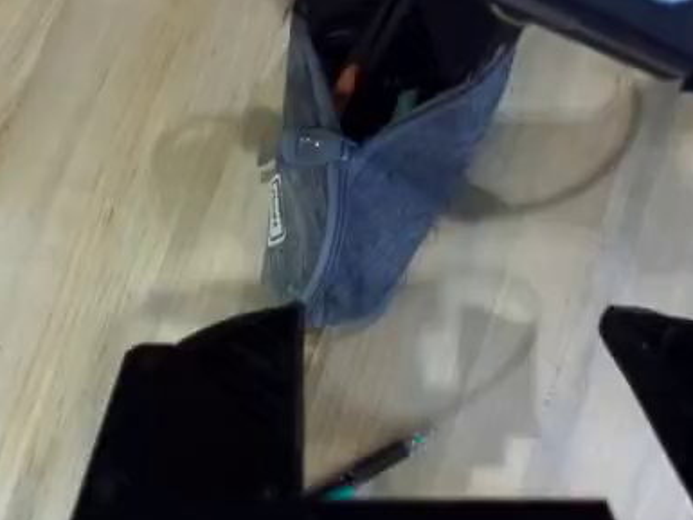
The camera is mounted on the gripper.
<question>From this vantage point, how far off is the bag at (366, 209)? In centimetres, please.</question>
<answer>Around 33.1 cm</answer>
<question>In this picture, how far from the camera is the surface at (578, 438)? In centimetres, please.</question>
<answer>Around 39.3 cm</answer>
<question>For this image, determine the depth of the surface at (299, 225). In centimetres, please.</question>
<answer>Around 33.7 cm</answer>
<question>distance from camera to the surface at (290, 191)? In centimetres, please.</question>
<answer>Around 34.0 cm</answer>
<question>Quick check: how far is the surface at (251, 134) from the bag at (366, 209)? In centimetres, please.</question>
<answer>Around 11.4 cm</answer>
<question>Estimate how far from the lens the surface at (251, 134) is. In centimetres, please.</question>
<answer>Around 40.5 cm</answer>
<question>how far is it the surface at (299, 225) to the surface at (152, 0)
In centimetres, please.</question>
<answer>Around 19.3 cm</answer>
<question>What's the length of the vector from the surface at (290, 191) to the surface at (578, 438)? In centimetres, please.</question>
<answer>Around 22.3 cm</answer>
